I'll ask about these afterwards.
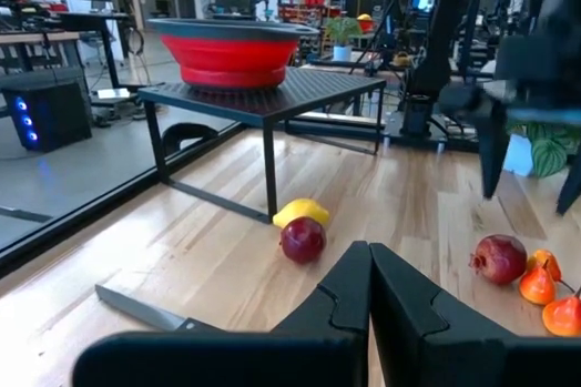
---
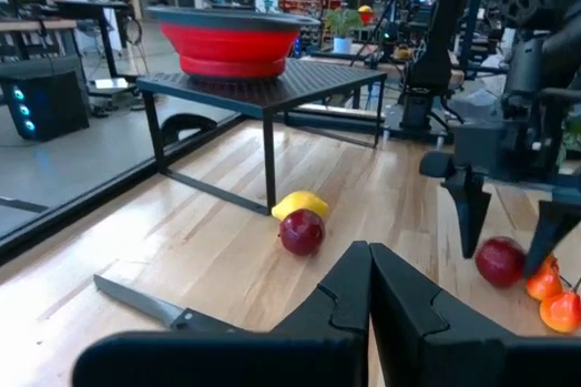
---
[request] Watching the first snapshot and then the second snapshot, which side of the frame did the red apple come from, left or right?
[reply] left
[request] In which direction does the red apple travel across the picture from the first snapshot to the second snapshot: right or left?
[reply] right
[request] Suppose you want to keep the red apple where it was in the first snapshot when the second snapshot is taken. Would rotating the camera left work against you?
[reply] yes
